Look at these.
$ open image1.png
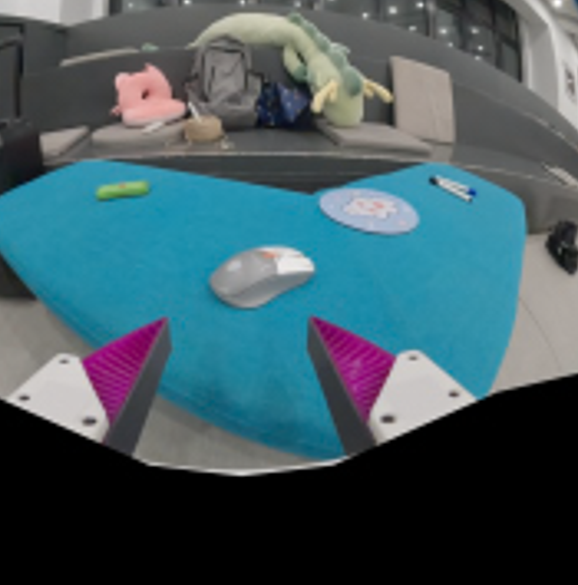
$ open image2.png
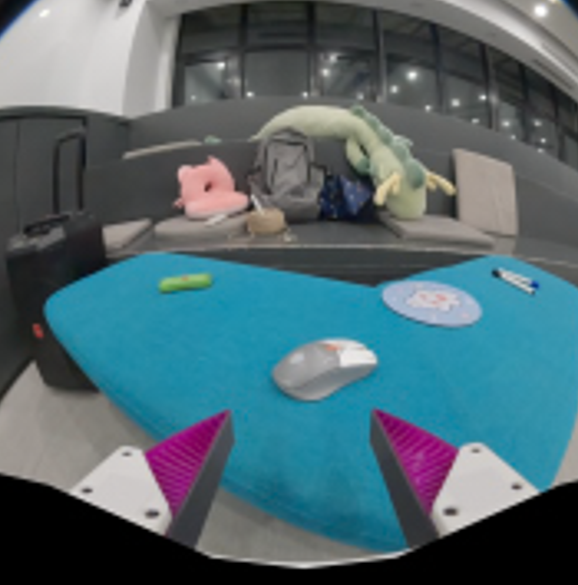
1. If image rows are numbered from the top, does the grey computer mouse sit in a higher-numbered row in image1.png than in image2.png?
No.
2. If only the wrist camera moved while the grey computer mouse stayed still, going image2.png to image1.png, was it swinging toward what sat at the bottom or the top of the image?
The bottom.
